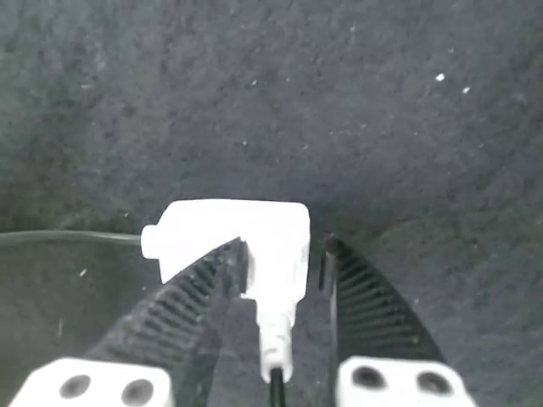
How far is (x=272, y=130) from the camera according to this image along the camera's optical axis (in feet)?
0.38

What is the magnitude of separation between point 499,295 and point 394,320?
77 mm

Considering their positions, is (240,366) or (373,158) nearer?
(373,158)

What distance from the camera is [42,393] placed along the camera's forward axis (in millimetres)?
72

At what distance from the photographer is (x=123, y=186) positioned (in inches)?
5.00

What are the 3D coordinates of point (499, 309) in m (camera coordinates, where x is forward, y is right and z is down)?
(0.146, 0.087, 0.042)

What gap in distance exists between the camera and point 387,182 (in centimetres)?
12.2

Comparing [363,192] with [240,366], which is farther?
[240,366]

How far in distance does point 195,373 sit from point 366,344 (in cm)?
3.7

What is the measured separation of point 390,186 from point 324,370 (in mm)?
90

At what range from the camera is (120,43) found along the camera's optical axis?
0.10 metres

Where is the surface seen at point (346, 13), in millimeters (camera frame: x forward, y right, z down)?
(100, 20, -47)

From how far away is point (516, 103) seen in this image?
109 millimetres

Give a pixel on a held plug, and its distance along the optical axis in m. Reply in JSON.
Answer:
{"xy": [277, 331], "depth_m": 0.106}

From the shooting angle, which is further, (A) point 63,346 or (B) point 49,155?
(A) point 63,346

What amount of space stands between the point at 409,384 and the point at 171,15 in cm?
10.2

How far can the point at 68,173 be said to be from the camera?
12.6 centimetres

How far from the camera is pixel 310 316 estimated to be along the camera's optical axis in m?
0.15
